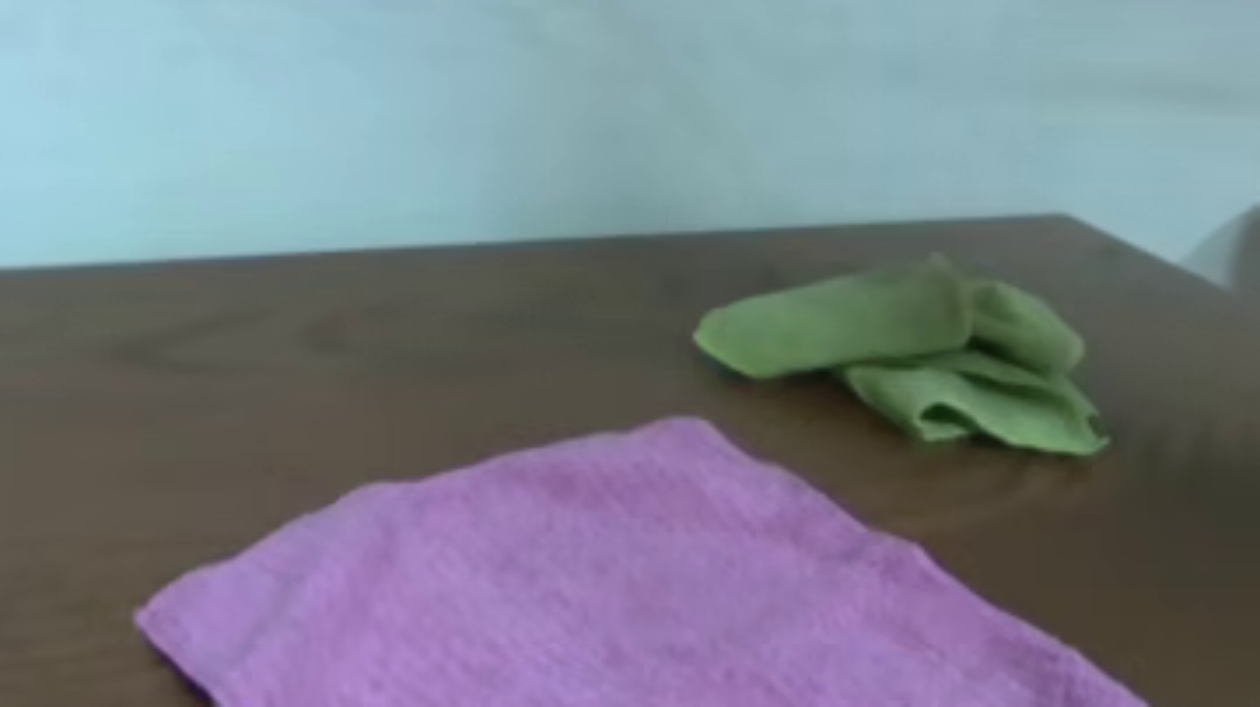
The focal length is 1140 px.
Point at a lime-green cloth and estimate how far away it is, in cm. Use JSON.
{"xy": [950, 348], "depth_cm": 65.8}
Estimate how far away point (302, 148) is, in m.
0.666
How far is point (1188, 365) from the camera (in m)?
0.798
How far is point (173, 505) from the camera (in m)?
0.446
